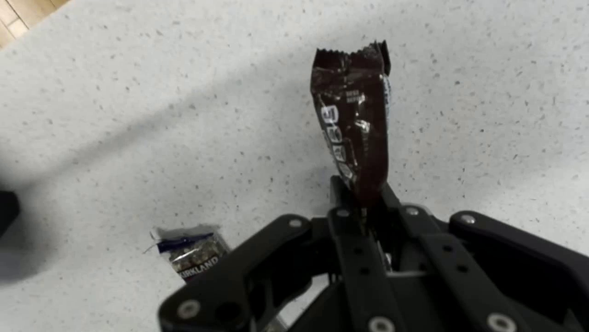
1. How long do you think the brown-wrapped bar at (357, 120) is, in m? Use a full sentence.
The actual length of the brown-wrapped bar at (357, 120) is close to 0.053 meters.
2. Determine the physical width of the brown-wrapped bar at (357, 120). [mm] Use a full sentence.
The estimated width of the brown-wrapped bar at (357, 120) is 25 millimeters.
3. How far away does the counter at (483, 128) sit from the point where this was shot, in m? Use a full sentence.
The counter at (483, 128) has a depth from the camera of 0.188 meters.
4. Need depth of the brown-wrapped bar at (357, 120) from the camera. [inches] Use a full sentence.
The camera sees the brown-wrapped bar at (357, 120) at a depth of 4.9 inches.
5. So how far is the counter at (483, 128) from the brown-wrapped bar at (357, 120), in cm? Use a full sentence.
Going straight from the counter at (483, 128) to the brown-wrapped bar at (357, 120) covers 10.3 centimeters.
